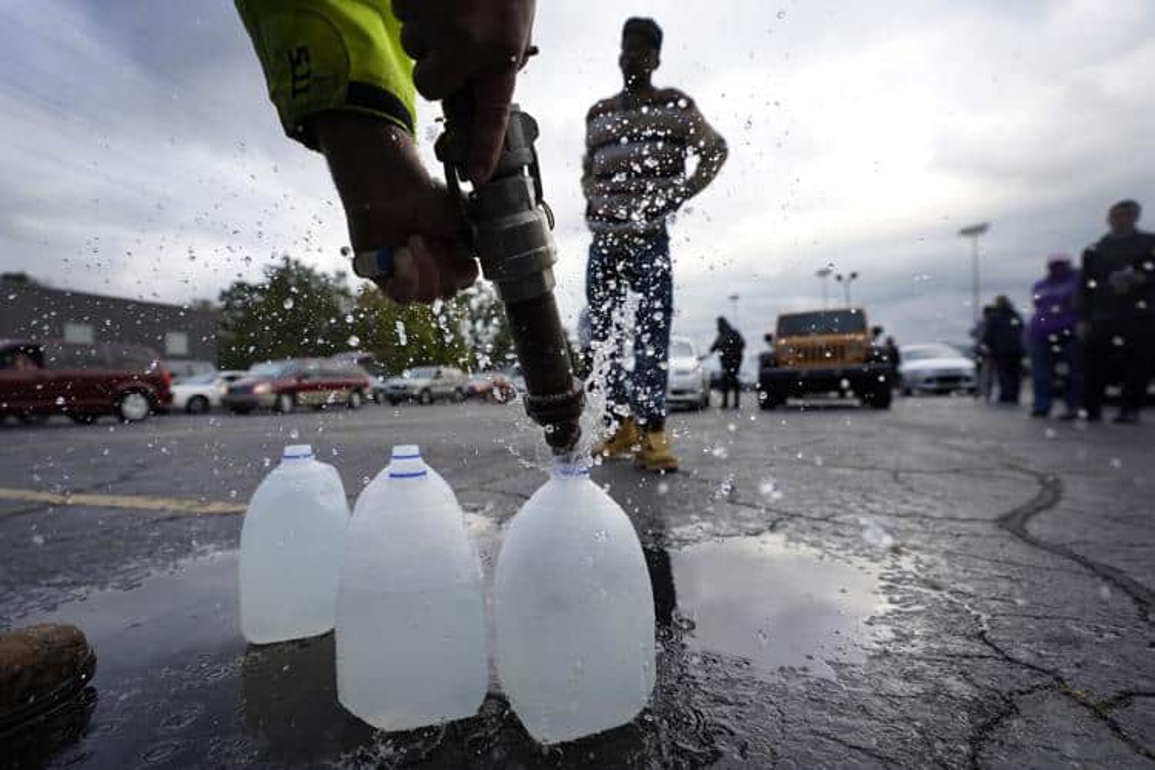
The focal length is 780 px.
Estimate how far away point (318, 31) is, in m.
0.727
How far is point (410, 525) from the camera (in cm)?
74.3
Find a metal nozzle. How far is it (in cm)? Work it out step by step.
Location: (519, 265)
Endpoints: (458, 99), (569, 453)
Size in pixels = sqrt((569 - 458)^2 + (453 - 99)^2) = 371 px
Real size ≈ 35.6 cm
Depth = focal length * real size / size in pixels = 780 * 35.6 / 371 = 74.8 cm
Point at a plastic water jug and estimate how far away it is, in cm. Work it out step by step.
Location: (573, 613)
Endpoints: (567, 465), (579, 736)
Size in pixels = sqrt((579 - 567)^2 + (736 - 465)^2) = 271 px
Real size ≈ 25.0 cm
Depth = focal length * real size / size in pixels = 780 * 25.0 / 271 = 72.0 cm
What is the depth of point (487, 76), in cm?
66.5
